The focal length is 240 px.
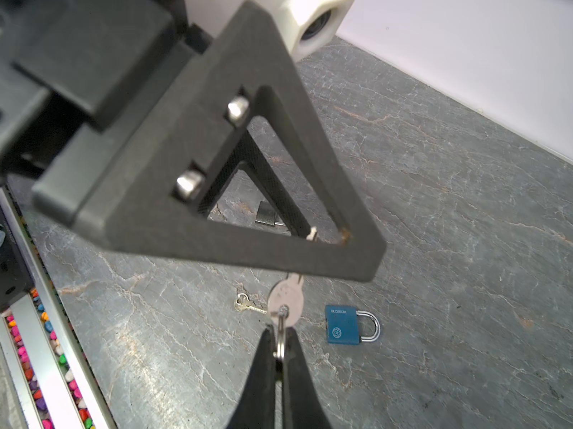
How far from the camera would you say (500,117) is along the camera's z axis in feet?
1.556

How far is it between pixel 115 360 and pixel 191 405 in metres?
0.099

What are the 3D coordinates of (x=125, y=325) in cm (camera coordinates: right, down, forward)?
(-19.2, 12.3, 28.2)

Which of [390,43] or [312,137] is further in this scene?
[390,43]

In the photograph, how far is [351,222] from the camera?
77 mm

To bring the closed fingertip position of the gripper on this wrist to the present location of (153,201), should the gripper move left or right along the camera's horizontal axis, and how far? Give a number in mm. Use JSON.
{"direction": "left", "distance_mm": 22}

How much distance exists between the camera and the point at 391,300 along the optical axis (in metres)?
0.312

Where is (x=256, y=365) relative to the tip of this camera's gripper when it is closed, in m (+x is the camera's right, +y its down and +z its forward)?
(-0.004, -0.004, -0.020)

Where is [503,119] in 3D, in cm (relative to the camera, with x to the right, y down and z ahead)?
(41.1, -17.1, 47.2)

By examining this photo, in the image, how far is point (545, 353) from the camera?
11.61 inches

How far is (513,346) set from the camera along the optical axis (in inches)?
11.67

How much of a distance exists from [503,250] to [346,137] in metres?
0.275

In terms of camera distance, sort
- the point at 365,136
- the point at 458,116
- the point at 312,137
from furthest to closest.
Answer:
the point at 458,116, the point at 365,136, the point at 312,137

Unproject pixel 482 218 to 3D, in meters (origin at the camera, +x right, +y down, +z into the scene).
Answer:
(0.290, 0.005, 0.372)

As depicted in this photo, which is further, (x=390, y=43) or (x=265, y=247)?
(x=390, y=43)

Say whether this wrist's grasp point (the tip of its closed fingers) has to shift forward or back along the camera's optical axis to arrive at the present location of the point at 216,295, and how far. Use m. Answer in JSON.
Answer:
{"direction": "forward", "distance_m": 0.206}

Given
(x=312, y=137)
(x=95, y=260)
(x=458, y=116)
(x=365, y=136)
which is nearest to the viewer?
(x=312, y=137)

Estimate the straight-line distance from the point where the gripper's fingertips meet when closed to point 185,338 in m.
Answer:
0.232

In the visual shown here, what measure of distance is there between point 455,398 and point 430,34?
1.897ft

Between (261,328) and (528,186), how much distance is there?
0.466m

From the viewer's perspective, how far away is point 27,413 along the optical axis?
9.56 inches

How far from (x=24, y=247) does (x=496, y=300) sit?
625mm

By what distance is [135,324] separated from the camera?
0.926 feet

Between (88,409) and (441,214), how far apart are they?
19.42 inches

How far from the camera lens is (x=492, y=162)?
0.423m

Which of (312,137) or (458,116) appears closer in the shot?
(312,137)

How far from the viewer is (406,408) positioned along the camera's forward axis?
0.264 m
